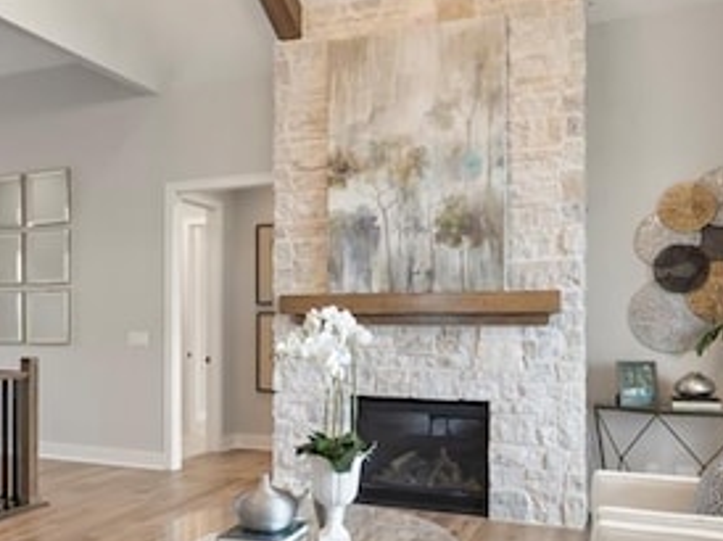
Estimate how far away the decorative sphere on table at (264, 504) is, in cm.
292.2
